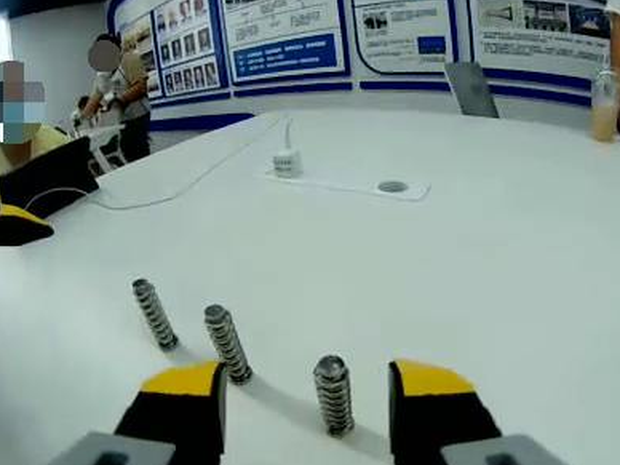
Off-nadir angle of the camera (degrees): 61
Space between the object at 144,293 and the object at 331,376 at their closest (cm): 12.8
